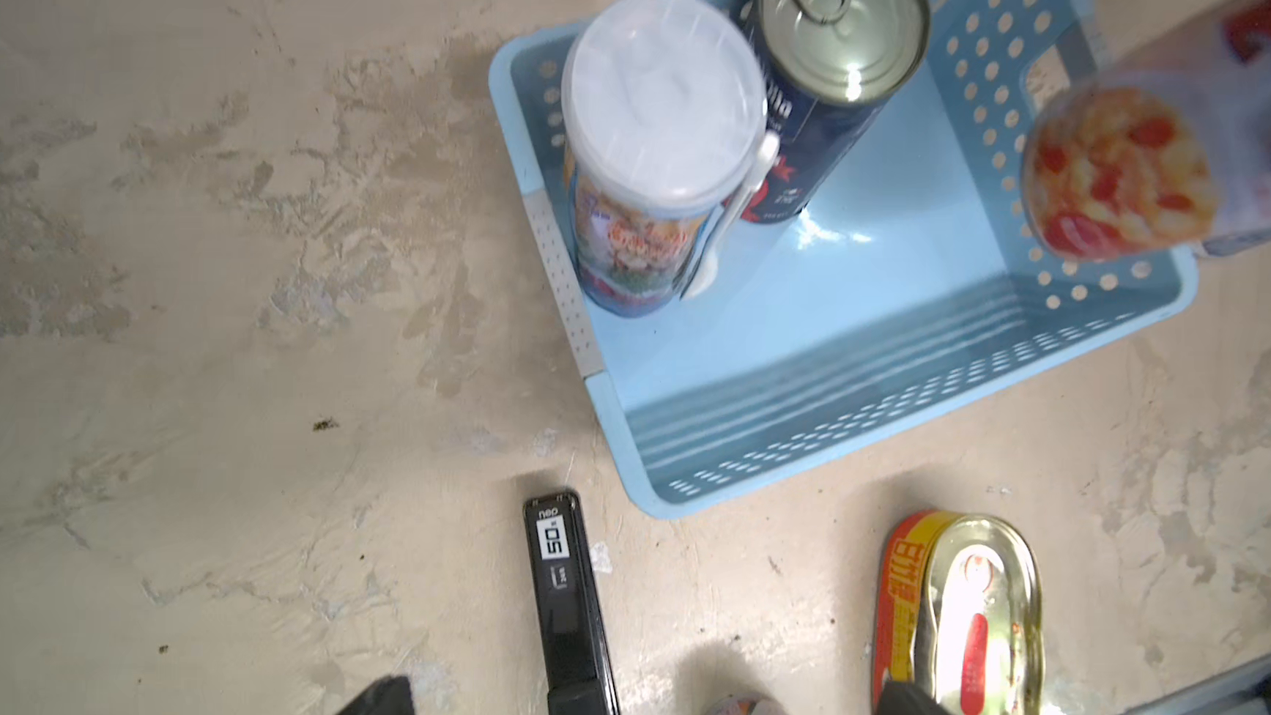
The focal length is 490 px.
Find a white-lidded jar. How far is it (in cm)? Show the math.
Position in the image: (664, 86)
Edge pixels: (565, 160), (753, 152)
Size in the image = sqrt((753 - 565)^2 + (160 - 152)^2) = 188 px
Actual size: about 6.0 cm
Distance = focal length * actual size / size in the image = 490 * 6.0 / 188 = 15.6 cm
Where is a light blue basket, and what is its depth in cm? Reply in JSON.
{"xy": [879, 309], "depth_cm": 31.0}
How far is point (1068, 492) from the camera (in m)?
0.315
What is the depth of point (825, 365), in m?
0.303
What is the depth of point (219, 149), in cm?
28.0
